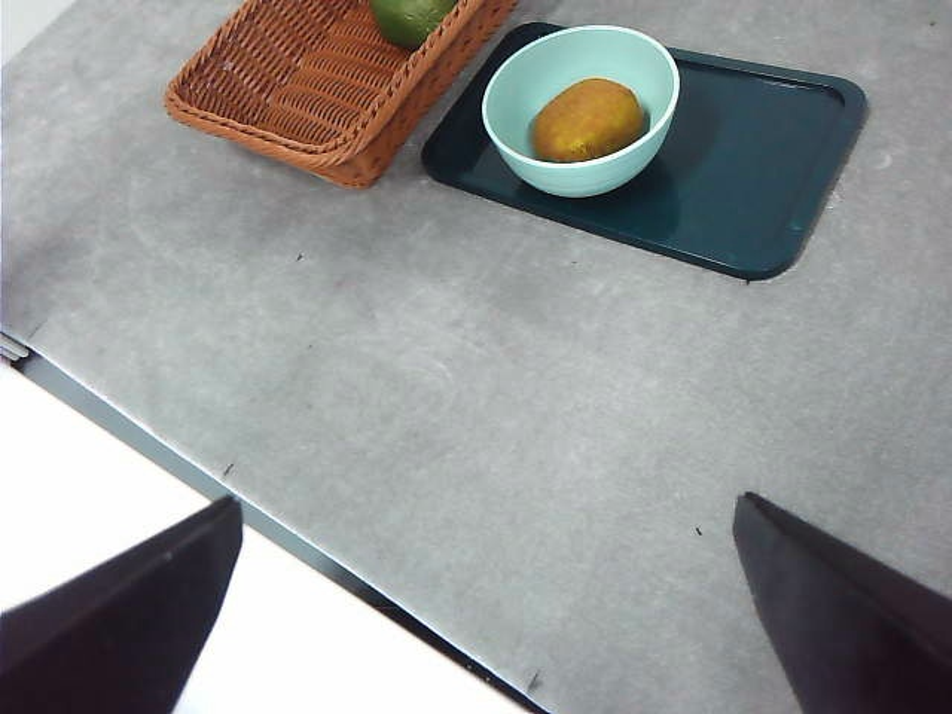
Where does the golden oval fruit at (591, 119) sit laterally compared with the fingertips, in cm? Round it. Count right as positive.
6
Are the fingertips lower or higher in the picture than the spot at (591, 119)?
Lower.
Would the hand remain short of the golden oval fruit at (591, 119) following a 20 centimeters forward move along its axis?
Yes.
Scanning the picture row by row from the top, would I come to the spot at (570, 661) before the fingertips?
No.
